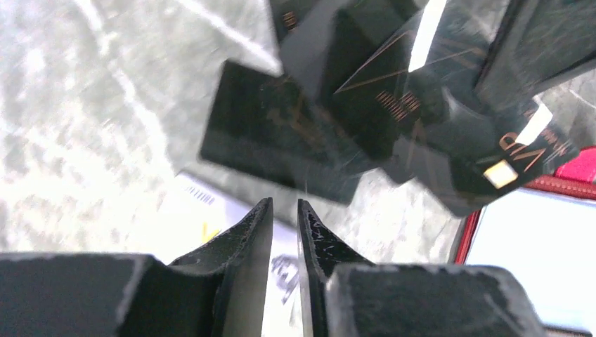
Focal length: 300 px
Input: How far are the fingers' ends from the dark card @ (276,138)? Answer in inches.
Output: Approximately 1.4 inches.
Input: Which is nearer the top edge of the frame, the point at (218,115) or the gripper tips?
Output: The point at (218,115).
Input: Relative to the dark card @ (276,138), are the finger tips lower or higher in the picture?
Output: Lower.
